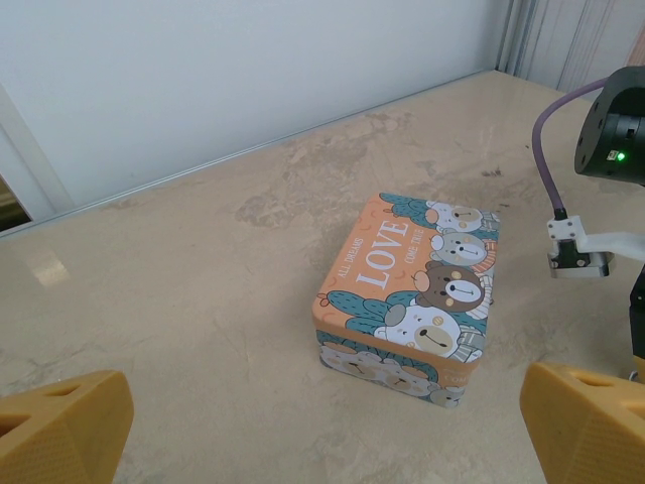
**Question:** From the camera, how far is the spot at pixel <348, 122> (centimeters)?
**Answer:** 69.6 centimeters

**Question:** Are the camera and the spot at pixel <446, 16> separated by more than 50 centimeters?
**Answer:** Yes

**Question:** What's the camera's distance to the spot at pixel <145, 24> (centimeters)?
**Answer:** 53.4 centimeters

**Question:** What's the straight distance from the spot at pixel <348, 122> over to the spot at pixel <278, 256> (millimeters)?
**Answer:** 344 millimeters

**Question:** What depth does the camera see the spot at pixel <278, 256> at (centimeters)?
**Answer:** 45.7 centimeters

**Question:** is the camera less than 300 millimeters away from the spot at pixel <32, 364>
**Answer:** No

